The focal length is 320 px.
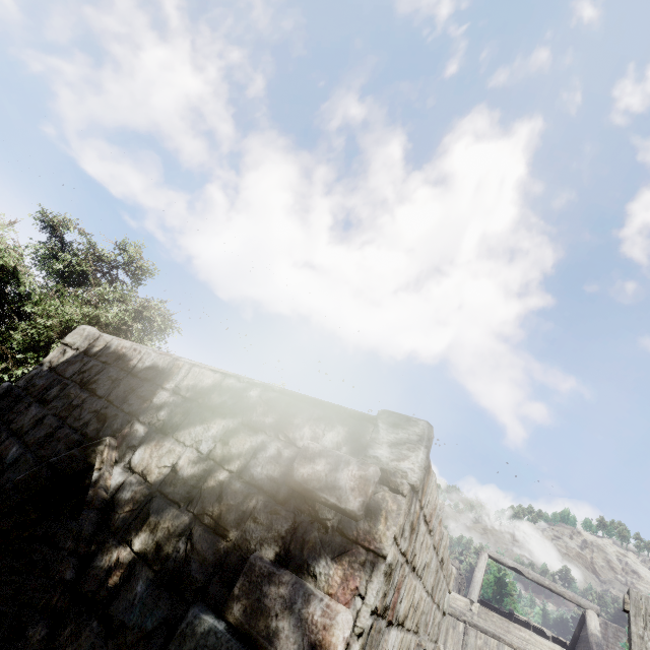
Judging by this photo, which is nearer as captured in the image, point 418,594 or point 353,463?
point 353,463

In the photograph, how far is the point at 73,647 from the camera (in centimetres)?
226

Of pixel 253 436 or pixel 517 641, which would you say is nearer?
pixel 253 436

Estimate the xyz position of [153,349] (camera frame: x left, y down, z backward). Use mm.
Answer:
(2394, 348, -4547)

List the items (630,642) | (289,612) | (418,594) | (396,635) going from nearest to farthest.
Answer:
(289,612) → (396,635) → (418,594) → (630,642)

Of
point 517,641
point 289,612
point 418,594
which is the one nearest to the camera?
point 289,612

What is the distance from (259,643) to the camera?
1.92 meters

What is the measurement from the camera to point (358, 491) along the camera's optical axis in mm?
2352

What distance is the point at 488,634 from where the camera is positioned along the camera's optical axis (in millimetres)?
13078

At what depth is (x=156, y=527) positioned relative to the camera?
8.79 ft

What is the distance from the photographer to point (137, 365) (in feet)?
14.3

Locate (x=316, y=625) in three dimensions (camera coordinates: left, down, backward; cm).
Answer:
(5, 176, -190)

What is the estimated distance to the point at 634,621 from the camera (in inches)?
173

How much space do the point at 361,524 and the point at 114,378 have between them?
373cm

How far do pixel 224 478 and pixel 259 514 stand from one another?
19.0 inches

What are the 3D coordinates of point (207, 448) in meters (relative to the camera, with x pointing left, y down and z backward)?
(1.11, 1.17, -3.07)

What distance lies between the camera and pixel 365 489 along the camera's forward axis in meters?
2.35

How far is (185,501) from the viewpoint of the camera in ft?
9.08

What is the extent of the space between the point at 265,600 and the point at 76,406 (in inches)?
139

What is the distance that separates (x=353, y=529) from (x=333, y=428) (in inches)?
31.0

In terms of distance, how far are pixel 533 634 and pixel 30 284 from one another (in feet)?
68.4

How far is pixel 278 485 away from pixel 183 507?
2.83 feet

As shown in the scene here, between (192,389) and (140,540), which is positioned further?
(192,389)
